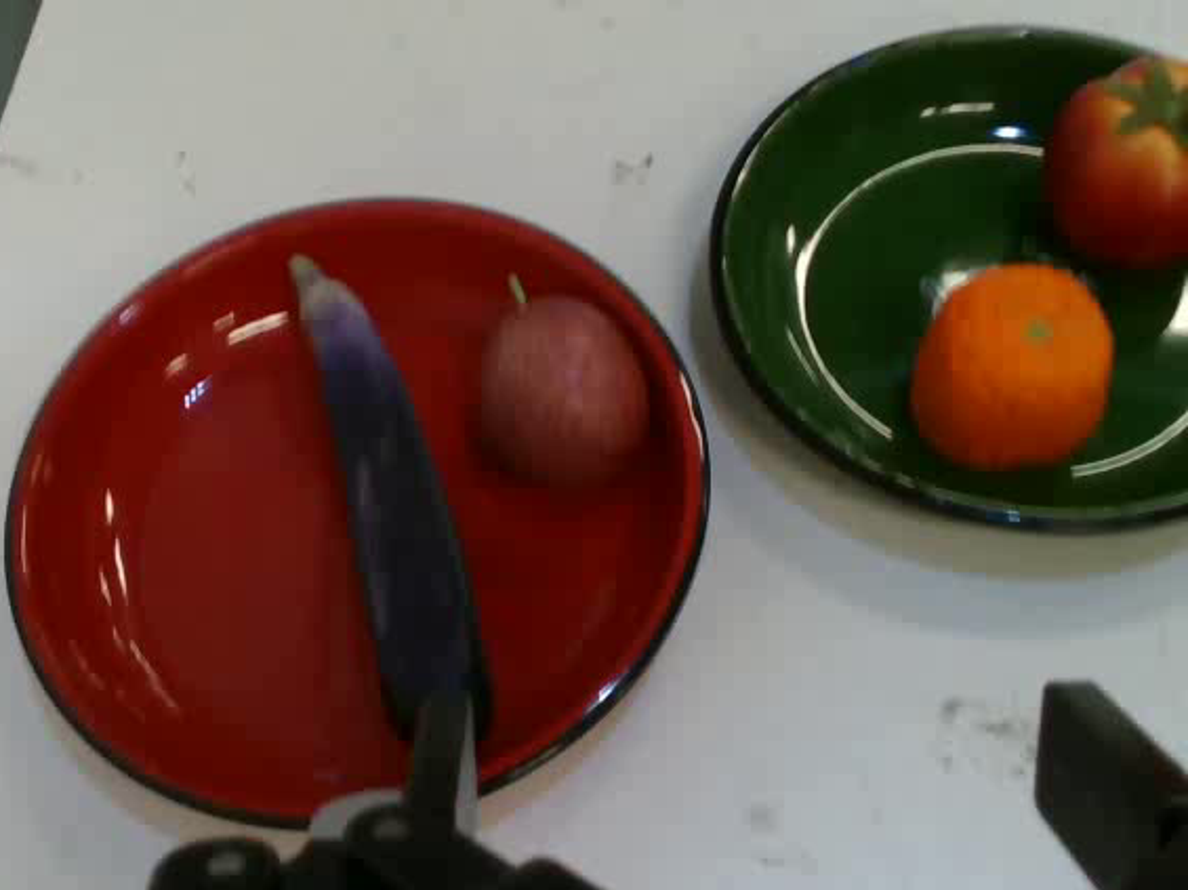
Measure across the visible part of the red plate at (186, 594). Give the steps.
Actual span ≈ 24.0 cm
Opposite edges: (9, 572), (704, 440)
Span in the image = √((704 − 9)² + (572 − 440)²) = 707 px
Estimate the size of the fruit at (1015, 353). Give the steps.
Actual span ≈ 6.9 cm
Opposite edges: (997, 470), (1029, 266)
Span in the image = √((1029 − 997)² + (470 − 266)²) = 206 px
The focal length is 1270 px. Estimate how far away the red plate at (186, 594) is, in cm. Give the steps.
Distance = focal length × actual span / span in the image = 1270 × 24.0 / 707 = 43.1 cm
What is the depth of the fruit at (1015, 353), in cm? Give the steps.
Distance = focal length × actual span / span in the image = 1270 × 6.9 / 206 = 42.5 cm
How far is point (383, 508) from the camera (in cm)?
42.8
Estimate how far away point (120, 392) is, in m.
0.484
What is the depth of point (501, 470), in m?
0.471
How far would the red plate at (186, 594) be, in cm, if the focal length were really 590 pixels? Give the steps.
Distance = focal length × actual span / span in the image = 590 × 24.0 / 707 = 20.0 cm
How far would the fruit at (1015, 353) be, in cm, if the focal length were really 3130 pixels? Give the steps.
Distance = focal length × actual span / span in the image = 3130 × 6.9 / 206 = 104.8 cm
